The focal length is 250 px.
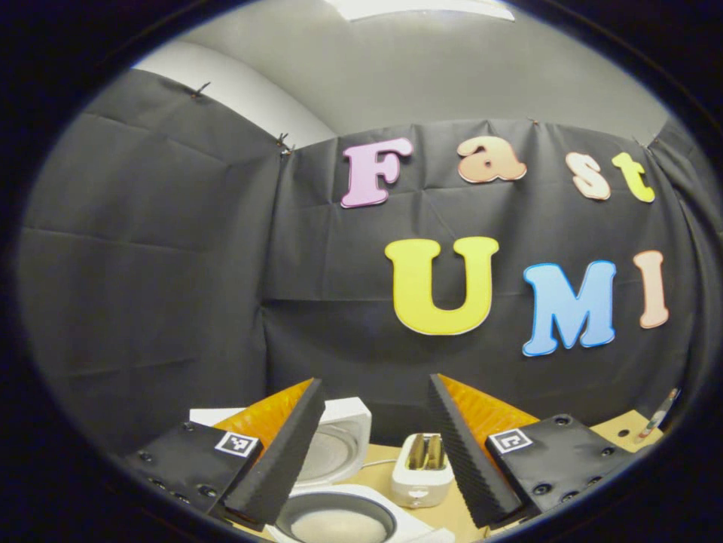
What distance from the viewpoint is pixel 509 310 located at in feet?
2.048

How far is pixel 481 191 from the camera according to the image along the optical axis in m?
0.716

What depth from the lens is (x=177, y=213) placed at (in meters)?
0.603

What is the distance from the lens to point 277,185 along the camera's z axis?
1.048 meters

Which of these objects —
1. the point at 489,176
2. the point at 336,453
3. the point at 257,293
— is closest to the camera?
the point at 336,453

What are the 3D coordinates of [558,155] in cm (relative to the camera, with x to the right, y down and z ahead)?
(75.1, -51.4, 58.4)

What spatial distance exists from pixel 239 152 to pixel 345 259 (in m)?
0.715

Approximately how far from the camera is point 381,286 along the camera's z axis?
2.576ft

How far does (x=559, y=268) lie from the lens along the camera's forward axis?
57.0 centimetres

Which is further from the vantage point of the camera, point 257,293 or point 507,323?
point 257,293

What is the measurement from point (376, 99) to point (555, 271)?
93.93 inches

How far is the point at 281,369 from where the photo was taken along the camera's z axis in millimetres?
859

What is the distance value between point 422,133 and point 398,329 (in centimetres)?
88.3

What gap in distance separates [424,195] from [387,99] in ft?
6.357

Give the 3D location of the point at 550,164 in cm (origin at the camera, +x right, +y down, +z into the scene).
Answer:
(70.4, -46.4, 60.5)

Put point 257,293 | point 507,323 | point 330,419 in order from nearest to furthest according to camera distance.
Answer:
point 330,419 < point 507,323 < point 257,293

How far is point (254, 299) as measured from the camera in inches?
35.04

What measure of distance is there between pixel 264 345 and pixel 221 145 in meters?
0.960

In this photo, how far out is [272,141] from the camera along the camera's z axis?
99.6 centimetres

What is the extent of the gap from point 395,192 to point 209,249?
713 millimetres

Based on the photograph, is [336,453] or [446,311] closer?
[336,453]

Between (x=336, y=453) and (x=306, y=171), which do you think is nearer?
(x=336, y=453)

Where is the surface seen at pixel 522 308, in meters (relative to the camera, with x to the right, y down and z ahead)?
(0.489, 0.126, 0.608)
